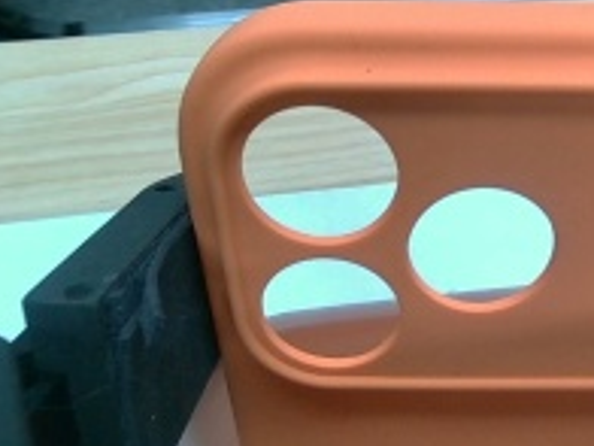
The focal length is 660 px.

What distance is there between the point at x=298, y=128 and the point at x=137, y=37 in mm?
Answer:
87
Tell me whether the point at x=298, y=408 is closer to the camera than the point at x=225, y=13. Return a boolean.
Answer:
True
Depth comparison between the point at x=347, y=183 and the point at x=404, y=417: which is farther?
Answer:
point at x=347, y=183
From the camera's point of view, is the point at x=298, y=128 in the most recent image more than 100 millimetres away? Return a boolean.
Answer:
True
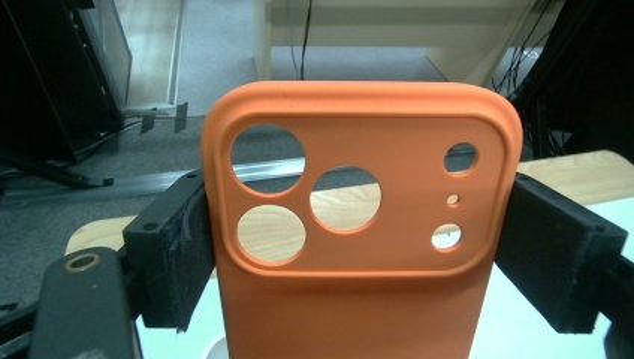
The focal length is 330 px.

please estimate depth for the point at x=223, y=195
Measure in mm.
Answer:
77
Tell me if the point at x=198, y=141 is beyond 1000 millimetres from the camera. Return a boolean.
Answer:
True
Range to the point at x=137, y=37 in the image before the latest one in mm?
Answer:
300
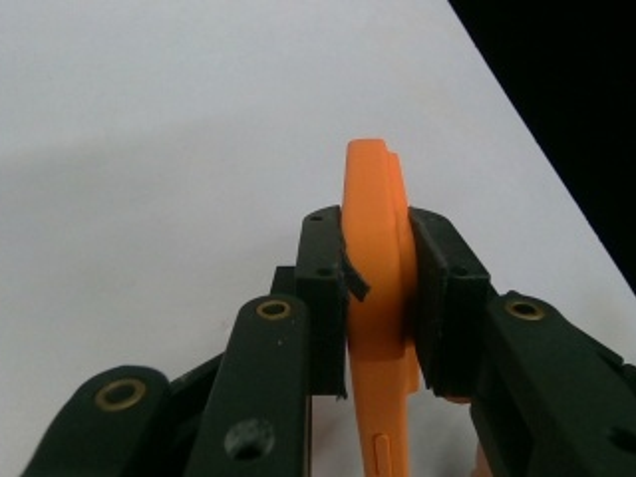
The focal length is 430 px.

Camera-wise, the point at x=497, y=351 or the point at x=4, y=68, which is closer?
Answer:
point at x=497, y=351
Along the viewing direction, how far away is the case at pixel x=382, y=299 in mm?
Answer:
91
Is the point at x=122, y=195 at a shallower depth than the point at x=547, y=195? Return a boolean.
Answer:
True
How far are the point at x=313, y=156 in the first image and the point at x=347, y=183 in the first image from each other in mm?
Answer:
19
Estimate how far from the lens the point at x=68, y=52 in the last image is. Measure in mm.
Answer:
230
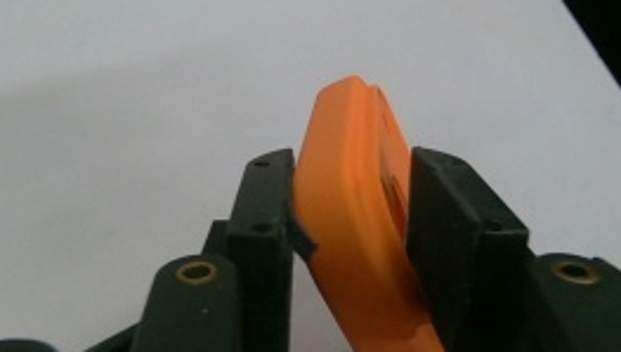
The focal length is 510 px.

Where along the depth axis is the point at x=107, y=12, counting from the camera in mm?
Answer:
232
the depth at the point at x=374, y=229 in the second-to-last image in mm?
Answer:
96
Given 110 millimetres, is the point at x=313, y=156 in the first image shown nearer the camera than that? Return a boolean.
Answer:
False
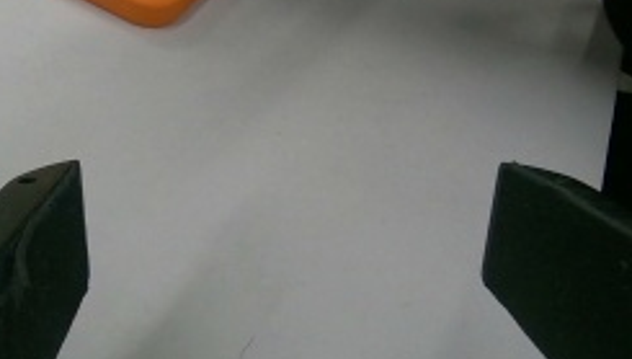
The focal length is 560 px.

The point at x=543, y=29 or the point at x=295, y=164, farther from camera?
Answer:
point at x=543, y=29
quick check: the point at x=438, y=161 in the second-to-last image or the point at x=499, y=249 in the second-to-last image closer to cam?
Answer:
point at x=499, y=249 in the second-to-last image
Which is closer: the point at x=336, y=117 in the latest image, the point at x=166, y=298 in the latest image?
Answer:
point at x=166, y=298 in the latest image
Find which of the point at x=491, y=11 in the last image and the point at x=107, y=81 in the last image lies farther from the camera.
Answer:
point at x=491, y=11 in the last image
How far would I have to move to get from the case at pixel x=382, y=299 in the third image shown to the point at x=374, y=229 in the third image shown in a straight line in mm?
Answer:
16
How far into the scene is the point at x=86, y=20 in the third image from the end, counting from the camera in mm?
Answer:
242
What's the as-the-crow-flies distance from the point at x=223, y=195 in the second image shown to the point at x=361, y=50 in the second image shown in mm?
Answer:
2282
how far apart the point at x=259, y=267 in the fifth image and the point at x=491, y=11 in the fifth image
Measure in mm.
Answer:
208
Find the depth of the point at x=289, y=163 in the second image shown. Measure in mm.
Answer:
1309
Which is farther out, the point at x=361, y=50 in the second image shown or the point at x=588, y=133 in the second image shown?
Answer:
point at x=361, y=50 in the second image shown
